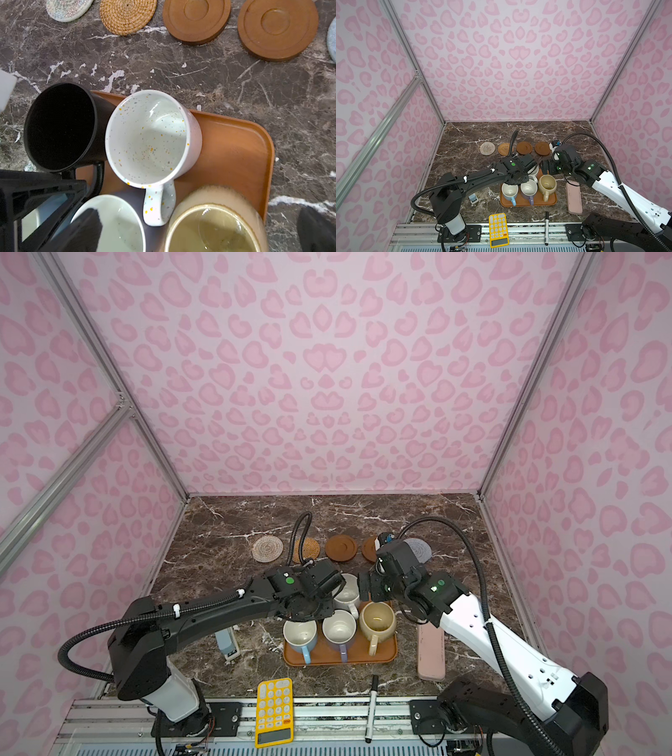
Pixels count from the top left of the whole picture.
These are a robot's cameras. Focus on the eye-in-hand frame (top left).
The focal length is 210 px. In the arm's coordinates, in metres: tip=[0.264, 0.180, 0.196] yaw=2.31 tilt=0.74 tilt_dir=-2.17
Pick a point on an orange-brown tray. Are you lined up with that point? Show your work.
Orange-brown tray: pixel (236, 147)
Going straight down, the gripper lands at: (220, 184)
Error right in the picture: about 0.018 m
Error up in the picture: about 0.038 m
Picture right, in the arm's axes = (cos(yaw), sin(yaw)) = (cos(2.31), sin(2.31)) = (-0.674, 0.739)
Picture up, in the arm's axes = (-sin(yaw), cos(yaw)) = (-0.739, -0.674)
Move = error right * picture right + error up * picture up = 0.018 * (-0.674, 0.739) + 0.038 * (-0.739, -0.674) = (-0.040, -0.012) m
Goal = tip + move = (0.264, 0.180) + (-0.040, -0.012) = (0.224, 0.168) m
Distance to move = sqrt((-0.040)^2 + (-0.012)^2) = 0.042 m
Lined up (within 0.02 m)? 0.042 >= 0.02, so no
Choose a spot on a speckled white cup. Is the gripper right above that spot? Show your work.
Speckled white cup: pixel (151, 137)
Going straight down, the gripper lands at: (220, 184)
Error right in the picture: about -0.099 m
Error up in the picture: about 0.051 m
Picture right, in the arm's axes = (cos(yaw), sin(yaw)) = (cos(2.31), sin(2.31)) = (-0.674, 0.739)
Picture up, in the arm's axes = (-sin(yaw), cos(yaw)) = (-0.739, -0.674)
Move = error right * picture right + error up * picture up = -0.099 * (-0.674, 0.739) + 0.051 * (-0.739, -0.674) = (0.029, -0.108) m
Goal = tip + move = (0.264, 0.180) + (0.029, -0.108) = (0.293, 0.072) m
Distance to move = sqrt(0.029^2 + (-0.108)^2) = 0.112 m
Lined up (within 0.02 m)? 0.112 >= 0.02, so no
